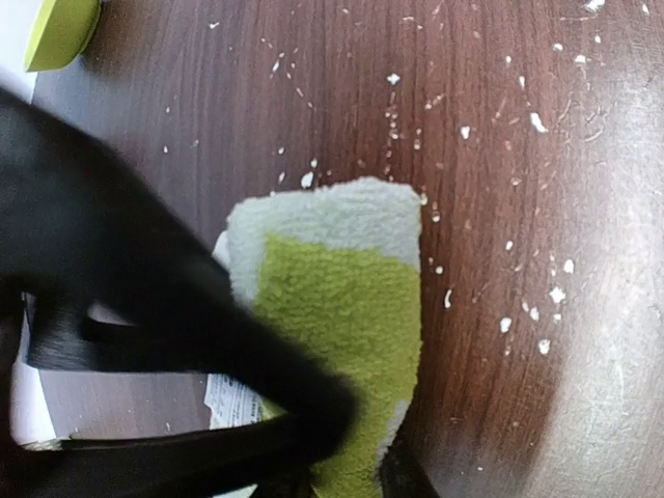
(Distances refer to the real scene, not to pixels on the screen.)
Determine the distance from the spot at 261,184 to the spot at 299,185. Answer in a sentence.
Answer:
That's roughly 17 mm.
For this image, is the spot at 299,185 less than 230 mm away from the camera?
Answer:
yes
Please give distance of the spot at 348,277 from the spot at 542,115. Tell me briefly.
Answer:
approx 70 mm
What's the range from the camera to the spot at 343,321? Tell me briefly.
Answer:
67 mm, roughly.
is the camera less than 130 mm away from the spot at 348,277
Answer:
yes
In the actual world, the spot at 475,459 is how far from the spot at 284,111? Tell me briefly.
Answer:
About 137 mm apart.
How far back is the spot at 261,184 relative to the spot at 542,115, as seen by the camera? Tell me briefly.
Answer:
46 mm behind.
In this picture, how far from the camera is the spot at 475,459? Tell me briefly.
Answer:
95 mm from the camera.
